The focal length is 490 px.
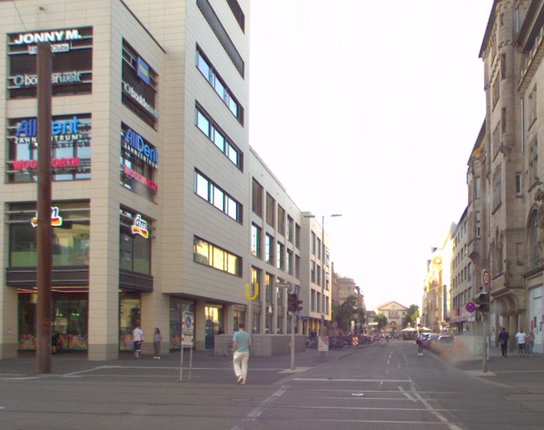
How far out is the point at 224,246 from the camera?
3763 centimetres

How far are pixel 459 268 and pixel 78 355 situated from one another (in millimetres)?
53891

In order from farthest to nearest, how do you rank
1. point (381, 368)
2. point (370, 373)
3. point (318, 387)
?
point (381, 368)
point (370, 373)
point (318, 387)

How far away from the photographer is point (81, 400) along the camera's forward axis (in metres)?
11.5

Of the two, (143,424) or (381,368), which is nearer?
(143,424)

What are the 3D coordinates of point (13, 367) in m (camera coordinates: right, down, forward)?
(-11.35, 6.71, 22.39)

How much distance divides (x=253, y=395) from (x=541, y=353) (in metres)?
22.5

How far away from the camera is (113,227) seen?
26.4 metres

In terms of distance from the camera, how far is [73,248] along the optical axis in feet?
248

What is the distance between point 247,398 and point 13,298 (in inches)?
810

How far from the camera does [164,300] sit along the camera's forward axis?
101 ft

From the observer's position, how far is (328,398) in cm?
1163

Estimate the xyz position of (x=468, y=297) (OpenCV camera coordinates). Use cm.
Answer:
(2419, 968, 5697)

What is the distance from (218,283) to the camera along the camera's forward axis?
35872mm

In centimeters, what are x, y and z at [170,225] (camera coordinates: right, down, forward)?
(-601, 81, 3154)

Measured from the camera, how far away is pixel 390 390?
12.8 meters

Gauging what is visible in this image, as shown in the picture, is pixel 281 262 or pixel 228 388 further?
pixel 281 262

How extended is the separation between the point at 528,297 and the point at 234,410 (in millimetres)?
27100

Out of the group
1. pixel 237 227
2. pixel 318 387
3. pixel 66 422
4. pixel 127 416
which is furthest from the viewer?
pixel 237 227

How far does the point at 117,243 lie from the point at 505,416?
22016 millimetres

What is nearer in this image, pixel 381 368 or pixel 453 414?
pixel 453 414

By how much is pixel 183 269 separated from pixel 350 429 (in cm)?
2422

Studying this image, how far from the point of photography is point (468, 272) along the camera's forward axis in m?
57.9
